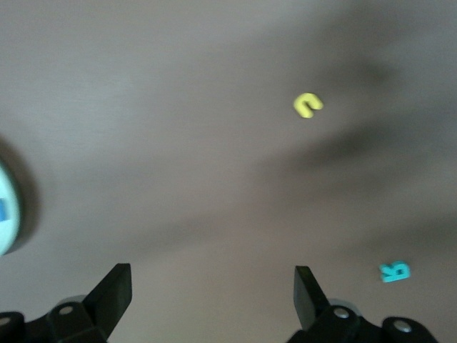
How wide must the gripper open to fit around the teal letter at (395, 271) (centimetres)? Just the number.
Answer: 2.6
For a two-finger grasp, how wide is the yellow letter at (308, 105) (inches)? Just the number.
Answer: 1.1
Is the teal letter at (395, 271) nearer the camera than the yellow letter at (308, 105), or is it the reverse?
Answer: yellow letter
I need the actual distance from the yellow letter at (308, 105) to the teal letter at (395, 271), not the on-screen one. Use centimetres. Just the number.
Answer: 26.0
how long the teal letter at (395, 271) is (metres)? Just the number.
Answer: 0.038
